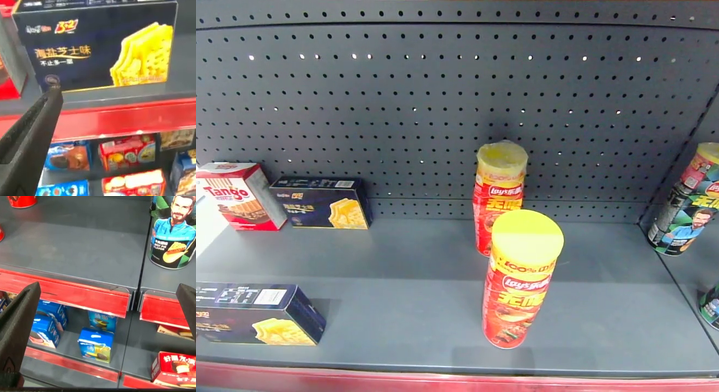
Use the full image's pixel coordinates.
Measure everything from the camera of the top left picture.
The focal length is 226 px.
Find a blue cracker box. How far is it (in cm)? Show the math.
Pixel: (101, 43)
Endpoints: (26, 46), (172, 34)
Size in pixels = √((172 − 26)² + (46 − 34)²) = 146 px
True size ≈ 15.1 cm
Depth = focal length × true size ÷ size in pixels = 226 × 15.1 ÷ 146 = 23.4 cm
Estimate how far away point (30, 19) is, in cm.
20.9
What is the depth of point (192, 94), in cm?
27.2
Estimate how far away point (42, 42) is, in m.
0.23
